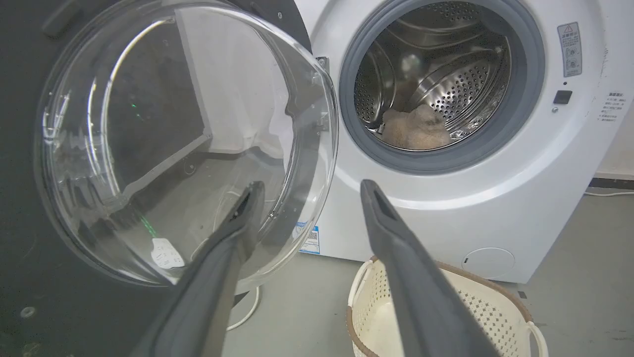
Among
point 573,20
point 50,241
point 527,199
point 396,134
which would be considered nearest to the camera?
point 50,241

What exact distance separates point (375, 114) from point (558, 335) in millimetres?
750

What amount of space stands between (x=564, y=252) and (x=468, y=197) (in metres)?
0.487

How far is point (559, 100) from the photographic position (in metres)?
0.385

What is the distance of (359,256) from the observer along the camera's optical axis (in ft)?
2.187

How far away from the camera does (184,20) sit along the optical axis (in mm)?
198

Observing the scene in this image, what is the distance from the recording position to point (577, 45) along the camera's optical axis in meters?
0.341

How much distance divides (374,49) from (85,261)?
31.55 inches

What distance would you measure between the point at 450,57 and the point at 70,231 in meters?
0.904

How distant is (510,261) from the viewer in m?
0.555

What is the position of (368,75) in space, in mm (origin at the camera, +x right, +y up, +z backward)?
(174, 319, -781)

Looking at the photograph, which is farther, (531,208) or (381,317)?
(381,317)

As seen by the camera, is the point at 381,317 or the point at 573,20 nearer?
the point at 573,20

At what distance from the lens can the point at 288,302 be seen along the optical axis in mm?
616

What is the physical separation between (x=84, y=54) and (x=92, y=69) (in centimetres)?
1.3

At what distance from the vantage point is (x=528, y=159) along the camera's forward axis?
44.6cm

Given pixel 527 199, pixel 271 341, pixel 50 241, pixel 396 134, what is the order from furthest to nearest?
pixel 396 134 → pixel 271 341 → pixel 527 199 → pixel 50 241

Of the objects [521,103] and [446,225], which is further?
[446,225]

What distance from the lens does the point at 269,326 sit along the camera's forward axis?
569 millimetres

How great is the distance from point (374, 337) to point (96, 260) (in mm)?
544

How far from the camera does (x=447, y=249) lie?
58.2cm

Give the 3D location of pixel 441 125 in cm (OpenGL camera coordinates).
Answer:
(31.0, 11.9, -59.0)

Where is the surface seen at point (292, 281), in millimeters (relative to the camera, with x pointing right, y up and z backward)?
(-63, -300, -668)
